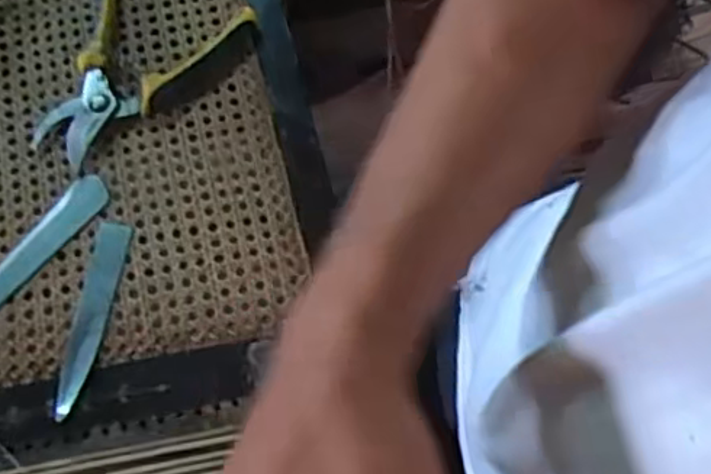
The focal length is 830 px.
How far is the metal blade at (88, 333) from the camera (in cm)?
57.2
